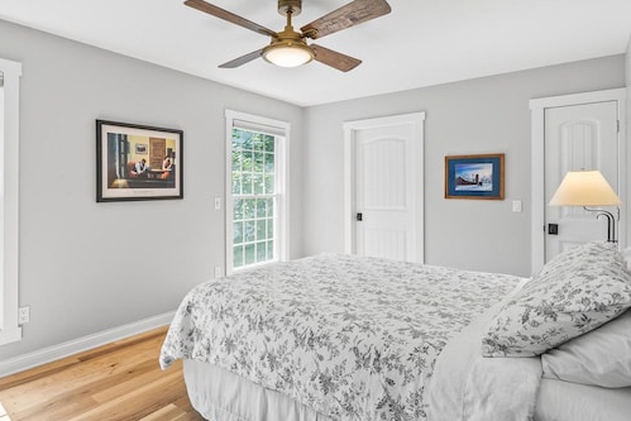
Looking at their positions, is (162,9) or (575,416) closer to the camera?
(575,416)

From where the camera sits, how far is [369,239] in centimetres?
503

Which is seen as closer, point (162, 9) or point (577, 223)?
point (162, 9)

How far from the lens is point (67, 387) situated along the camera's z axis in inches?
101

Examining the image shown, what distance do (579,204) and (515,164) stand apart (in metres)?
1.36

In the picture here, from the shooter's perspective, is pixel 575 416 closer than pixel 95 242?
Yes

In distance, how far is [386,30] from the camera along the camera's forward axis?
2.89m

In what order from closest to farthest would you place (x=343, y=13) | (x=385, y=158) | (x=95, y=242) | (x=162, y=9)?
(x=343, y=13)
(x=162, y=9)
(x=95, y=242)
(x=385, y=158)

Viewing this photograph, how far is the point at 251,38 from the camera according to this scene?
9.66ft

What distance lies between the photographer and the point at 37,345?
9.36 ft

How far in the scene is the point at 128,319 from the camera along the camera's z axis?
11.3ft

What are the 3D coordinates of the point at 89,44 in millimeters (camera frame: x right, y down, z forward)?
(-1837, -1344, 3028)

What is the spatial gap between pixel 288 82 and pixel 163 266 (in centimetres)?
228

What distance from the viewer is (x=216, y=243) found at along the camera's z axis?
4241 mm

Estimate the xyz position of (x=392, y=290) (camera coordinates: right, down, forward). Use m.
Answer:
(0.43, 0.45, 2.33)

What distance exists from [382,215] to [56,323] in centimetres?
349

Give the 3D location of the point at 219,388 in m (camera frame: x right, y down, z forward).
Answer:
(-0.51, 0.93, 2.12)

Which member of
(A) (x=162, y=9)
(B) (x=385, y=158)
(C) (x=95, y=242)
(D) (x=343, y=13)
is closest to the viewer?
(D) (x=343, y=13)

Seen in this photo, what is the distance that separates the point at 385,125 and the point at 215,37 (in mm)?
2451

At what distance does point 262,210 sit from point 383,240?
5.01ft

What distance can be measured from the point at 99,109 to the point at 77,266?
4.22 feet

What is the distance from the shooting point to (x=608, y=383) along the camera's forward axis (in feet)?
3.99

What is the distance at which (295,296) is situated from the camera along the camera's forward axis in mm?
2152
